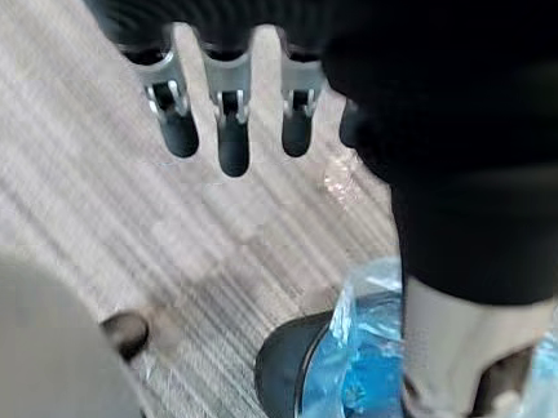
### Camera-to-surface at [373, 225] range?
69.3 cm

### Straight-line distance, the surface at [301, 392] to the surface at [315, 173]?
41.0 cm

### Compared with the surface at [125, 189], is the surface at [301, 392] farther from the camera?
no

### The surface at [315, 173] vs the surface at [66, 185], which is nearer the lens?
the surface at [66, 185]

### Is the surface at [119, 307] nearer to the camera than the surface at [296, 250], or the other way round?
the surface at [119, 307]

